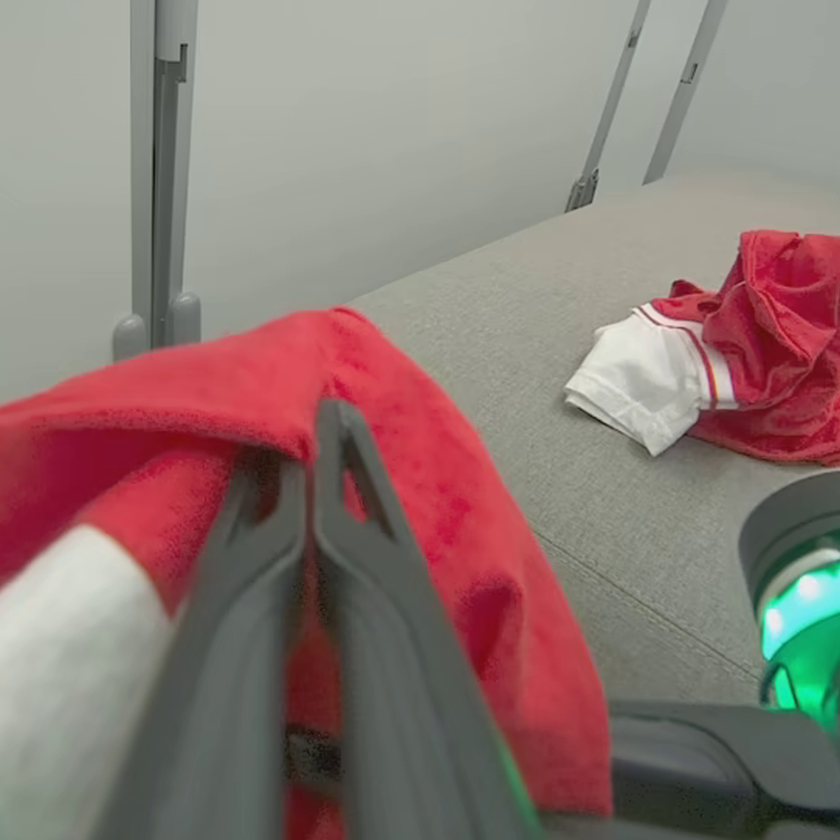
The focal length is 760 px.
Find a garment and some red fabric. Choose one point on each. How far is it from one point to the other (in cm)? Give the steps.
Garment: at (724, 363), depth ≈ 45.1 cm
Red fabric: at (786, 316), depth ≈ 41.7 cm
Gap in the image plane ≈ 3.1 cm
Depth gap = 45.1 - 41.7 = 3.4 cm
Total distance = √(gap in the image plane² + depth gap²) = √(3.1² + 3.4²) = 4.6 cm
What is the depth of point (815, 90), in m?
1.269
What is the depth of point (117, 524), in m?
0.087
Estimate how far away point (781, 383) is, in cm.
42.3
